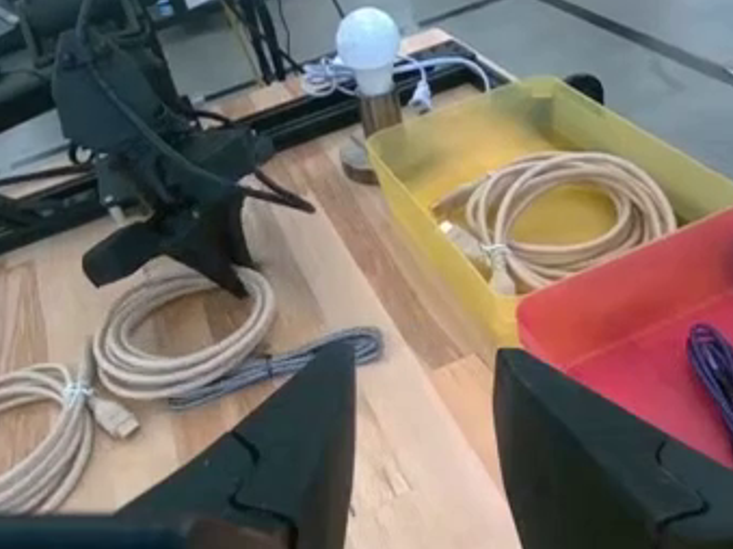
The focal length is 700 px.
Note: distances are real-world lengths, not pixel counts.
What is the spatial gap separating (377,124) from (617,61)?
2.20 meters

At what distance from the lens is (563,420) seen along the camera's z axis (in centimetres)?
8.1

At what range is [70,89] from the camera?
44.1 centimetres

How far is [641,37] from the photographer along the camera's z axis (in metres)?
2.69

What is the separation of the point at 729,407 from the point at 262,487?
16.07 inches

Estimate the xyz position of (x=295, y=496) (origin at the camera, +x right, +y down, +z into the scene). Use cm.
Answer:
(-0.6, 2.0, 6.3)

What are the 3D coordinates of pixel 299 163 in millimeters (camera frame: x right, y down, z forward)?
(-70, -117, 740)

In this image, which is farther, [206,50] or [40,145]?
[206,50]

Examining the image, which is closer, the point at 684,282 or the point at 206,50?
the point at 684,282

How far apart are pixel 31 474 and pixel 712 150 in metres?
2.07

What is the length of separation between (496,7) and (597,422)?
3401 millimetres

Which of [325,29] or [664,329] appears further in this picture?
[325,29]

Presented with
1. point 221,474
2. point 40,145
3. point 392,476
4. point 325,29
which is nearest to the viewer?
point 221,474

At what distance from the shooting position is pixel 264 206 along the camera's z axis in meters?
0.69

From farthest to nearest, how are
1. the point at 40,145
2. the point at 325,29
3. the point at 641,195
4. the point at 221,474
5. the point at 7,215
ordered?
the point at 325,29 > the point at 40,145 > the point at 7,215 > the point at 641,195 > the point at 221,474

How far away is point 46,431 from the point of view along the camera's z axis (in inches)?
20.06

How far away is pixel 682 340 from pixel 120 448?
380mm

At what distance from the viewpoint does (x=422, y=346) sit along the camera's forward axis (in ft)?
1.65

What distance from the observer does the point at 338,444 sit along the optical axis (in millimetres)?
83

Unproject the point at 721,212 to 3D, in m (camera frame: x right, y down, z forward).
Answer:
(0.222, -0.039, 0.441)

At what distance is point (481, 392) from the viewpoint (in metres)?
0.46

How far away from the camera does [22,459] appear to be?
49.3 centimetres

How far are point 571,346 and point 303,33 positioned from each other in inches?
118.36
